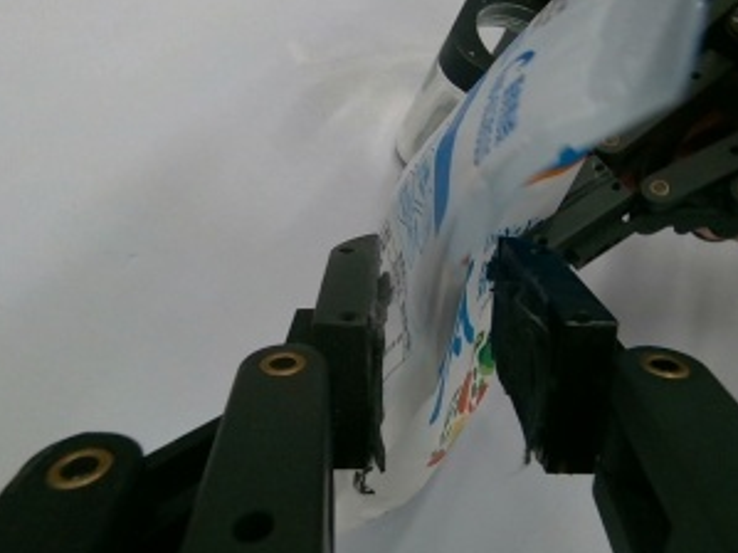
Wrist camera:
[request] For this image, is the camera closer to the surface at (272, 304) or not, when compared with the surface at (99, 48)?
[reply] yep
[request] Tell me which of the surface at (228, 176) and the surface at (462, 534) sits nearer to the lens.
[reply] the surface at (462, 534)
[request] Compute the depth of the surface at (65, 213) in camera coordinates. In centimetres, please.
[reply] 23.1 cm
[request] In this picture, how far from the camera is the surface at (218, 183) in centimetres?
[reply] 26.0 cm
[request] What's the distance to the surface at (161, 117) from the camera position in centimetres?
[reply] 26.8 cm
